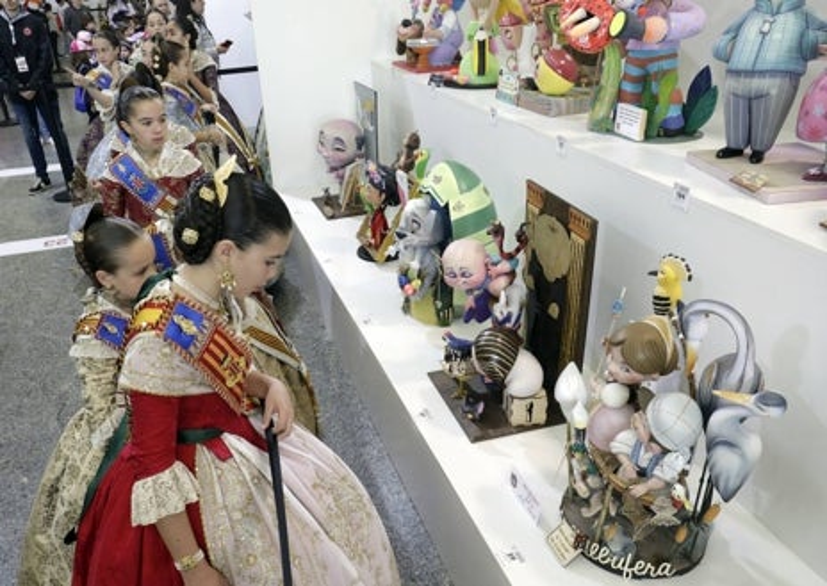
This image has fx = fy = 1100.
measured depth of the point at x=412, y=321 (feet) = 9
the pink figurine at x=483, y=282 camera distance (feet) = 8
which farther the lace sleeve at x=163, y=494 vs the small white placard at x=524, y=496 = small white placard
the figurine on pedestal at x=660, y=442 observed depth (feet) = 5
lens-to-sculpture of bird at x=722, y=366 distance (feet) = 5
the point at x=225, y=419 camera range (feet) = 6
